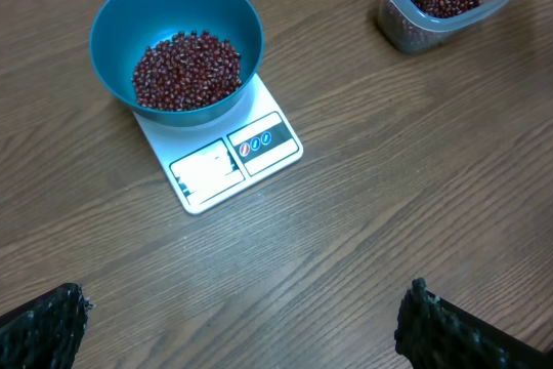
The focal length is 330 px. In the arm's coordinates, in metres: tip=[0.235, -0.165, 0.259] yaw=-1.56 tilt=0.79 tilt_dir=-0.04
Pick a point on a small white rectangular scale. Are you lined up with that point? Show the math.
Small white rectangular scale: at (218, 155)
Going straight down, the gripper lands at: (231, 299)
Gap right in the image ≈ -0.019 m
Gap up in the image ≈ 0.154 m
Image right, in the arm's axes = (cos(yaw), sin(yaw)) = (cos(-1.56), sin(-1.56)) = (0.011, -1.000)
Image up, in the arm's axes = (-sin(yaw), cos(yaw)) = (1.000, 0.011)
Move = gap right * image right + gap up * image up = -0.019 * (0.011, -1.000) + 0.154 * (1.000, 0.011) = (0.154, 0.021) m
Goal = tip + move = (0.235, -0.165) + (0.154, 0.021) = (0.389, -0.144) m
Distance to move = sqrt(0.154^2 + 0.021^2) = 0.155 m
Lined up (within 0.02 m)? 0.155 >= 0.02, so no
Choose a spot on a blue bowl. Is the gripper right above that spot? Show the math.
Blue bowl: at (136, 24)
Going straight down, the gripper lands at: (231, 299)
Gap right in the image ≈ -0.113 m
Gap up in the image ≈ 0.286 m
Image right, in the arm's axes = (cos(yaw), sin(yaw)) = (cos(-1.56), sin(-1.56)) = (0.011, -1.000)
Image up, in the arm's axes = (-sin(yaw), cos(yaw)) = (1.000, 0.011)
Move = gap right * image right + gap up * image up = -0.113 * (0.011, -1.000) + 0.286 * (1.000, 0.011) = (0.285, 0.116) m
Goal = tip + move = (0.235, -0.165) + (0.285, 0.116) = (0.520, -0.049) m
Distance to move = sqrt(0.285^2 + 0.116^2) = 0.308 m
Lined up (within 0.02 m)? 0.308 >= 0.02, so no
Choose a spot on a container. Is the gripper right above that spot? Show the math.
Container: at (414, 30)
Going straight down, the gripper lands at: (231, 299)
Gap right in the image ≈ 0.211 m
Gap up in the image ≈ 0.310 m
Image right, in the arm's axes = (cos(yaw), sin(yaw)) = (cos(-1.56), sin(-1.56)) = (0.011, -1.000)
Image up, in the arm's axes = (-sin(yaw), cos(yaw)) = (1.000, 0.011)
Move = gap right * image right + gap up * image up = 0.211 * (0.011, -1.000) + 0.310 * (1.000, 0.011) = (0.312, -0.208) m
Goal = tip + move = (0.235, -0.165) + (0.312, -0.208) = (0.547, -0.373) m
Distance to move = sqrt(0.312^2 + (-0.208)^2) = 0.375 m
Lined up (within 0.02 m)? 0.375 >= 0.02, so no
